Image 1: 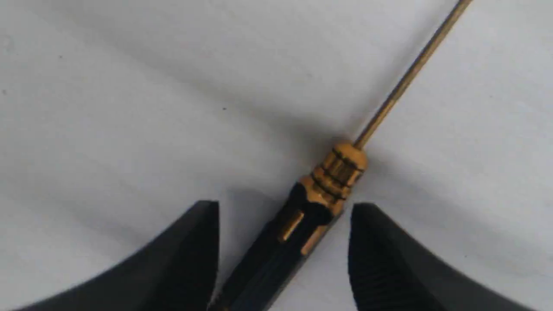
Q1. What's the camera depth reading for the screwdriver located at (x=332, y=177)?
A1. roughly 123 mm

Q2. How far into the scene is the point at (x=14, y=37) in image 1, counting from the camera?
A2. roughly 127 mm

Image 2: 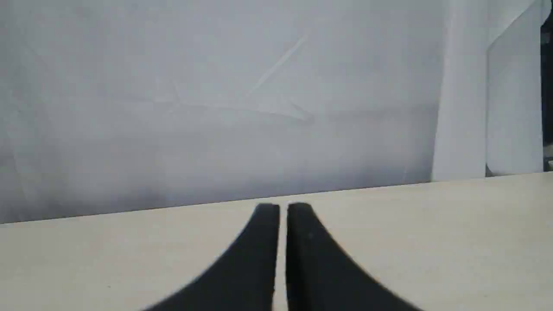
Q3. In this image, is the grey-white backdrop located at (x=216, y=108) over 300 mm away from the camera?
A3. yes

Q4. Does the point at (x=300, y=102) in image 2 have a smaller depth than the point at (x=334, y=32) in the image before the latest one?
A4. no

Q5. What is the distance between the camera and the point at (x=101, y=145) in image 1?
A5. roughly 137 mm

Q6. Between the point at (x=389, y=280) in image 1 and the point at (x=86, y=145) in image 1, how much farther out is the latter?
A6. roughly 53 mm

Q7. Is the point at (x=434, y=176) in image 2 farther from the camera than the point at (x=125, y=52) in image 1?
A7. yes

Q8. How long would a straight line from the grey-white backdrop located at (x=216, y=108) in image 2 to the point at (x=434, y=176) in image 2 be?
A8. roughly 426 mm

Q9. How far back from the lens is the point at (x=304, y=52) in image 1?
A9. roughly 122 mm

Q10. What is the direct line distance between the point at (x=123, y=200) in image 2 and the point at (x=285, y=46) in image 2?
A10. roughly 421 mm

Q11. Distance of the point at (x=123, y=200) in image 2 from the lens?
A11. roughly 744 mm

